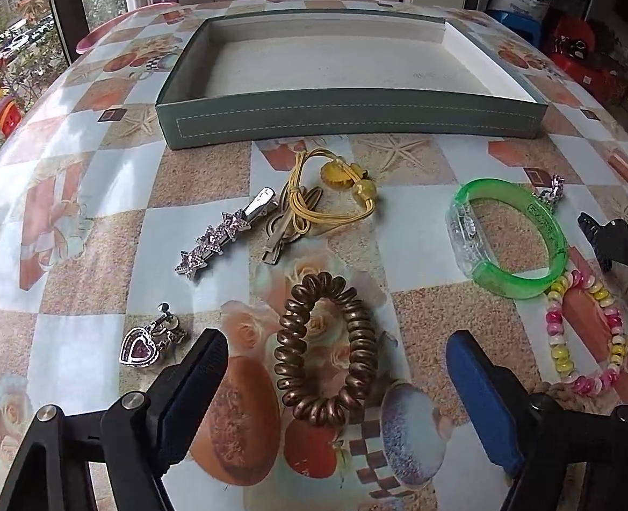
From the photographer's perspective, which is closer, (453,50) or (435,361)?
(435,361)

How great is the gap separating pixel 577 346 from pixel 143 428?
0.620 feet

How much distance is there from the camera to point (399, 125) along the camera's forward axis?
0.210 metres

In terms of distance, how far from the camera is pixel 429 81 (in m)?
0.259

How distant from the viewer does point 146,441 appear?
63 millimetres

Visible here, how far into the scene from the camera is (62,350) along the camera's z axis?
0.126m

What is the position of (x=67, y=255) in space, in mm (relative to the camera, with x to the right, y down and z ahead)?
(-146, 1, 156)

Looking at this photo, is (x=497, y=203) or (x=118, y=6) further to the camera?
(x=118, y=6)

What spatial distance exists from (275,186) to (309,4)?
428mm

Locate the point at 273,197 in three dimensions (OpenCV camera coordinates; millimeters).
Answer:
(-21, -30, 168)

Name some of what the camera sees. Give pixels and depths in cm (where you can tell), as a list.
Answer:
- green tray (352, 123): 20.7 cm
- brown coil hair tie (326, 348)

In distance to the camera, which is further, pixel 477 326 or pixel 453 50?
pixel 453 50

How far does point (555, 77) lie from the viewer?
1.016 feet

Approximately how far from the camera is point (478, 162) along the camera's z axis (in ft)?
0.665

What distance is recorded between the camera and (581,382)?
11.1 cm

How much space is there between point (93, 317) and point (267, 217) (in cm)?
10.6

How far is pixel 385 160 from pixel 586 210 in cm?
15.8

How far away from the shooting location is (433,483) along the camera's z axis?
101 millimetres
